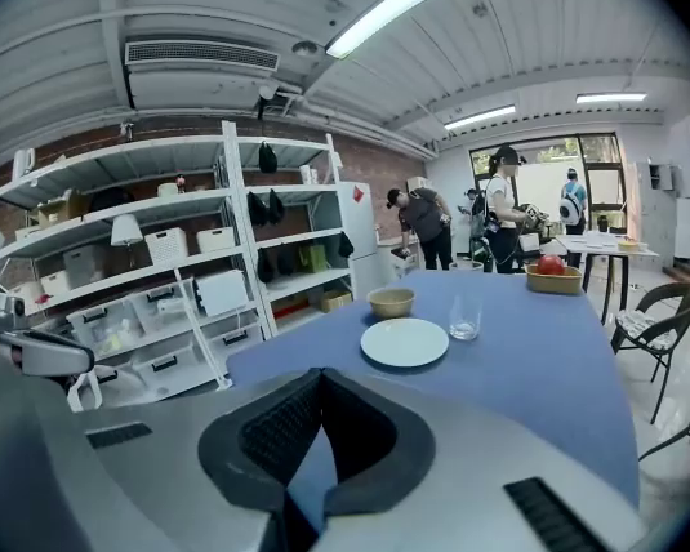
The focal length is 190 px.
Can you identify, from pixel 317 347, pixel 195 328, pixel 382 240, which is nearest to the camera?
pixel 317 347

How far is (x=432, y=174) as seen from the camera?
458.2 cm

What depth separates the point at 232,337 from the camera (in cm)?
116.8

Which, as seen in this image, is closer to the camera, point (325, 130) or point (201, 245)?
point (201, 245)

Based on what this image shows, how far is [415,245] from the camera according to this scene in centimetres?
326.5

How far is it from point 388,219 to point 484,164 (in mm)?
2962

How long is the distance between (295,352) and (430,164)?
567.8cm

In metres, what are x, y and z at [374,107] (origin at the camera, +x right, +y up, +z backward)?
(0.538, 2.680, -2.538)

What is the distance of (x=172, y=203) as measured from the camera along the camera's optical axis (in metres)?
0.918

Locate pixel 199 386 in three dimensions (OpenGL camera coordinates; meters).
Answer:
(-1.125, -0.885, -1.165)

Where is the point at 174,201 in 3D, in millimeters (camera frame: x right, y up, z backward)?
(-1079, 481, -927)

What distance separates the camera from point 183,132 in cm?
128.2

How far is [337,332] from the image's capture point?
43.8 centimetres

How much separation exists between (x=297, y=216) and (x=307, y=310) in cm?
114.2

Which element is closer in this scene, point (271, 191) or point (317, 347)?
point (317, 347)

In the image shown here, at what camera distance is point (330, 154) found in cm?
173.9

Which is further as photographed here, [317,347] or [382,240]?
[382,240]

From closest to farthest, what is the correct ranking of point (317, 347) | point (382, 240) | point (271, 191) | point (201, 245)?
1. point (317, 347)
2. point (201, 245)
3. point (271, 191)
4. point (382, 240)

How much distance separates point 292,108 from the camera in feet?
5.822

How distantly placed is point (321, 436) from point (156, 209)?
1.575 metres

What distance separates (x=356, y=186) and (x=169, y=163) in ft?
5.999

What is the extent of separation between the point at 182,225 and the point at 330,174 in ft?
5.108

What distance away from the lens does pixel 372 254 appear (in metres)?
2.343
